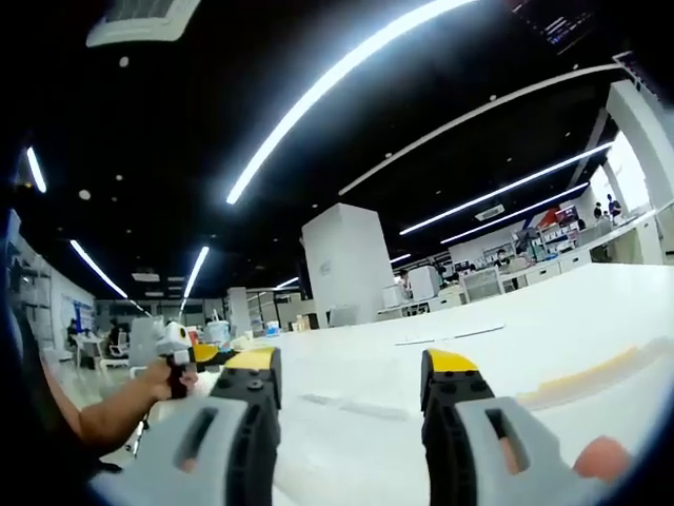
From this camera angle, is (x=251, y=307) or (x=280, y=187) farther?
(x=251, y=307)

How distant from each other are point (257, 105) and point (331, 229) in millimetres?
2330

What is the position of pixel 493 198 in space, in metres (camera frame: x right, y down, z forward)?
(3.576, -1.432, 4.532)

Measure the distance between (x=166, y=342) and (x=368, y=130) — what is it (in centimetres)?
271.1

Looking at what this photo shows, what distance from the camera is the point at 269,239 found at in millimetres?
4562

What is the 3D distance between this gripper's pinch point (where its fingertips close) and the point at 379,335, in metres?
0.74

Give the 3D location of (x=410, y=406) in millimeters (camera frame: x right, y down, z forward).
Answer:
(71, 174, 208)

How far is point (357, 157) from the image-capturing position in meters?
2.80

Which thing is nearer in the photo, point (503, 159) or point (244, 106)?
point (244, 106)

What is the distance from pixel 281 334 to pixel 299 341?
0.80 meters

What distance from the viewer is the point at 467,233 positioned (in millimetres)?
5247

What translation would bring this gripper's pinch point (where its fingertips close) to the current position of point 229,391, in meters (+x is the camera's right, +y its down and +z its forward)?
(-0.055, -0.006, -0.066)

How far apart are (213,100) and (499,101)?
122.34 inches

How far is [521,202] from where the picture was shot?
4758 mm

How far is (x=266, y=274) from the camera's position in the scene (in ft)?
17.97

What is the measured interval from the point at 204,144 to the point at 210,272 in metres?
4.39

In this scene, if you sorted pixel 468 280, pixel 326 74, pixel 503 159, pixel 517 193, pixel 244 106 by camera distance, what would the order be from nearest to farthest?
pixel 326 74 < pixel 244 106 < pixel 468 280 < pixel 503 159 < pixel 517 193

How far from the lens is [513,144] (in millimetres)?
2637

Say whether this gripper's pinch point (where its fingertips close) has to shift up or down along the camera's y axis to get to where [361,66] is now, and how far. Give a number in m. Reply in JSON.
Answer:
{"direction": "up", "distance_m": 1.815}

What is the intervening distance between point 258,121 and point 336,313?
2.18m

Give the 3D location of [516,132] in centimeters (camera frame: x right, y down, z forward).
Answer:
(263.6, -195.4, 232.5)

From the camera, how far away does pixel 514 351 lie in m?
0.24

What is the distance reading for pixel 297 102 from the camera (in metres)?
1.59

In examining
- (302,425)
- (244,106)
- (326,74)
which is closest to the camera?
(302,425)

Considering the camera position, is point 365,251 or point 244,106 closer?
point 244,106

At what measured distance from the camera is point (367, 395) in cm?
27.1

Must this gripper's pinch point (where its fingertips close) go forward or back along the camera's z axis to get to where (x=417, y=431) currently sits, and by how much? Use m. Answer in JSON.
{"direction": "forward", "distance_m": 0.023}
